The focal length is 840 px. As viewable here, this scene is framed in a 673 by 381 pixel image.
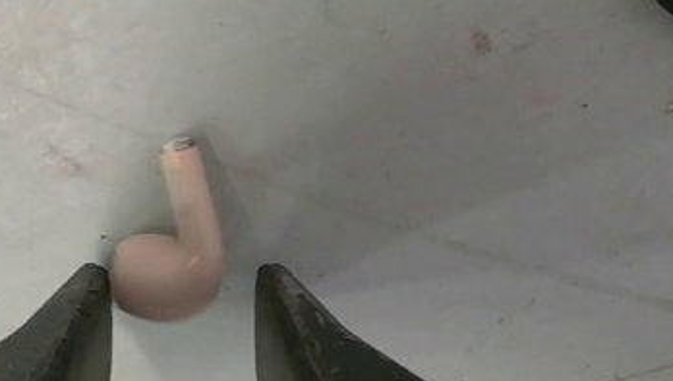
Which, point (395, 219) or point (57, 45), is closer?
point (57, 45)

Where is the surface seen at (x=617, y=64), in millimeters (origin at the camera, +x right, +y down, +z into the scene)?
(43, -20, 139)

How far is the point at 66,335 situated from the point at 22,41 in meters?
0.050

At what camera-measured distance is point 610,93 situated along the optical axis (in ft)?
0.462

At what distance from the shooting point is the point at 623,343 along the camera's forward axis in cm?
16.7

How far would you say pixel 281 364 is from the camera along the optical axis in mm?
113

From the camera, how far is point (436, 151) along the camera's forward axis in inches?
5.60

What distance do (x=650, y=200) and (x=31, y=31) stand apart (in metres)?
0.106

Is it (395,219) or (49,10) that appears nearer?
(49,10)

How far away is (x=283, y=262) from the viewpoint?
0.491 feet

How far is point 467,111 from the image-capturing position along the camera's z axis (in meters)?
0.139

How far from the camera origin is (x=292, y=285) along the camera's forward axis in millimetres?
132

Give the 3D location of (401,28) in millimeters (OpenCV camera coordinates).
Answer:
(9, -25, 131)

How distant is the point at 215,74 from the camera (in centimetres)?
13.1

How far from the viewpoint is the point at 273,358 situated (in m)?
0.120

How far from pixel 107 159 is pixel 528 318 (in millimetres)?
82

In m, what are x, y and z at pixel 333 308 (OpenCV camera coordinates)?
(-0.001, 0.022, 0.156)

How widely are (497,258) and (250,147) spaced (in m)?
0.049

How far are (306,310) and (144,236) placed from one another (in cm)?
3.9

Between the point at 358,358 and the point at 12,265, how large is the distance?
0.244 ft
